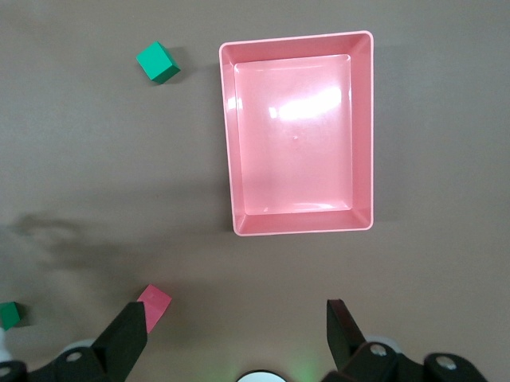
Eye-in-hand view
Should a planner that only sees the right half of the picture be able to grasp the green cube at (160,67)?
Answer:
no
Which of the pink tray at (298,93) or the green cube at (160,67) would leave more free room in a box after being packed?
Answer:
the green cube
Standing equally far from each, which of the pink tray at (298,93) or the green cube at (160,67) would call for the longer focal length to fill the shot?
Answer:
the green cube
